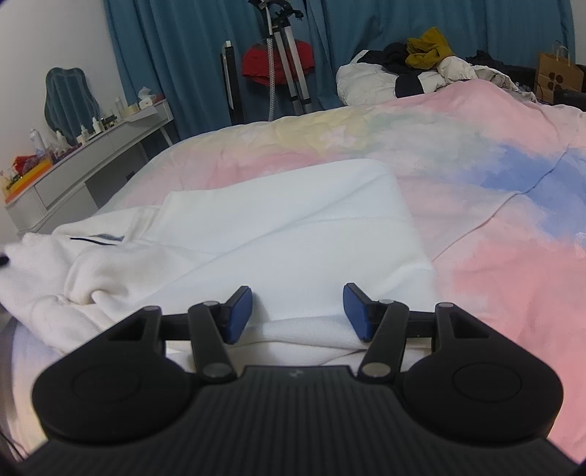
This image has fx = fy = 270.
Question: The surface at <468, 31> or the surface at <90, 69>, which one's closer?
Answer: The surface at <468, 31>

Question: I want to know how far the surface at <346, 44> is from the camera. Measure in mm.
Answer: 1241 millimeters

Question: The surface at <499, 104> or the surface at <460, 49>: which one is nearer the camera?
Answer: The surface at <499, 104>

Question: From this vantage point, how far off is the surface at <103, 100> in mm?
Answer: 1368 millimeters

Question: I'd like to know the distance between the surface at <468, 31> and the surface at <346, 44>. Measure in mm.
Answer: 759 millimeters

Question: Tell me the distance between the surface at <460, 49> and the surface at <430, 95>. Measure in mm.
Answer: 1115 millimeters

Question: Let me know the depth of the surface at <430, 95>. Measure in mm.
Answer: 526 millimeters

